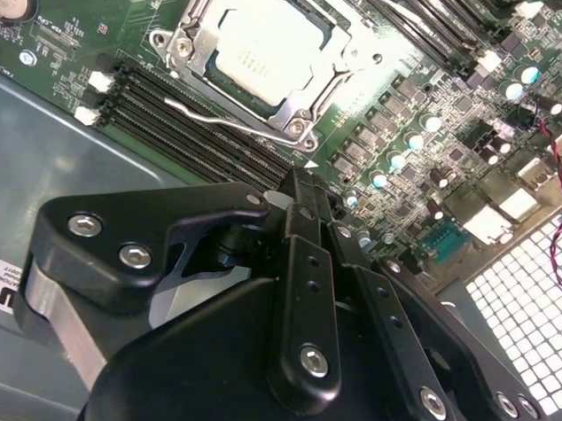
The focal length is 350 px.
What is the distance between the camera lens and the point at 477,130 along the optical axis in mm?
192

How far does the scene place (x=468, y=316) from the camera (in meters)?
0.19

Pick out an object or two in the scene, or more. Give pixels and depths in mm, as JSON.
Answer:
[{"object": "cpu cover", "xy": [323, 84], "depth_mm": 178}]

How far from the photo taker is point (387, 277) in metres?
0.11

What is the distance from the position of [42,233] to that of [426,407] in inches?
3.07

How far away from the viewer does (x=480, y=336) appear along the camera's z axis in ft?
0.59

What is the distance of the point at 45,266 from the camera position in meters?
0.07

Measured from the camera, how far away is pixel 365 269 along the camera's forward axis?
0.10m

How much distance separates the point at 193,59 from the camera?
6.75 inches

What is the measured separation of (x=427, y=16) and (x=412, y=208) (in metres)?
0.11

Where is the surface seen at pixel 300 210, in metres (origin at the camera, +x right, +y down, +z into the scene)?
(0.007, 0.000, 0.121)

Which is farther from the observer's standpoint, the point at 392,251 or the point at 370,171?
the point at 392,251

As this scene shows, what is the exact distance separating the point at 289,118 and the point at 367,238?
0.09 m

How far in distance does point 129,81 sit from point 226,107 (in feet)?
0.17

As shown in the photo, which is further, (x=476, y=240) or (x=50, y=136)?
(x=476, y=240)

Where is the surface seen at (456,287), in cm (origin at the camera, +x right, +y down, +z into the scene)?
(10.4, 4.6, 20.8)

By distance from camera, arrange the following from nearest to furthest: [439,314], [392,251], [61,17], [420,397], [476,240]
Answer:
[420,397], [439,314], [61,17], [476,240], [392,251]

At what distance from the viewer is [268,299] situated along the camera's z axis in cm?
8.2
